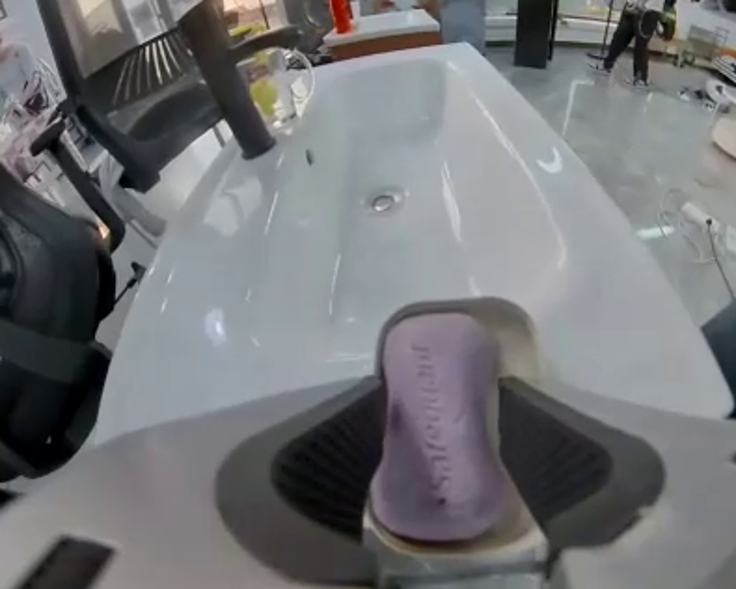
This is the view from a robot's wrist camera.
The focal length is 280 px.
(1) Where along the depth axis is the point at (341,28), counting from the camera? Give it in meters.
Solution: ~0.76 m.
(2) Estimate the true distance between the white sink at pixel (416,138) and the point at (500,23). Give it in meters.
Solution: ~3.56 m.
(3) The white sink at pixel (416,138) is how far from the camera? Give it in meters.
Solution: ~0.44 m.
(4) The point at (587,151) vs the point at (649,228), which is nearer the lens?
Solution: The point at (649,228).
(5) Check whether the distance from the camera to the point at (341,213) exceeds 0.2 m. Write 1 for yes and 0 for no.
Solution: 1
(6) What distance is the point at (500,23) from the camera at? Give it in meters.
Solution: ~2.09 m.
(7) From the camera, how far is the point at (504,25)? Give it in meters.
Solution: ~2.10 m.
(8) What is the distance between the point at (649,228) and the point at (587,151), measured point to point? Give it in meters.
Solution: ~0.66 m.
